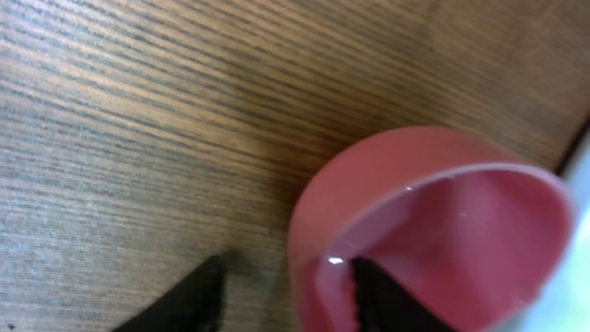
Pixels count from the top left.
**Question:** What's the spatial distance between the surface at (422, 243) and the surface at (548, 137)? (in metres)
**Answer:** 0.070 meters

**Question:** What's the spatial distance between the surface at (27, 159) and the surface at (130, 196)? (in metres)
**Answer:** 0.027 meters

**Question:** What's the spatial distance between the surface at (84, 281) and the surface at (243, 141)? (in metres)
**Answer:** 0.067 meters

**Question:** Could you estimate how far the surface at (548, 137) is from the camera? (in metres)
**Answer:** 0.121 meters

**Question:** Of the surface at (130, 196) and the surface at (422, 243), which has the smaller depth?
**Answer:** the surface at (130, 196)

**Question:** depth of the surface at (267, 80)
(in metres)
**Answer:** 0.088 meters

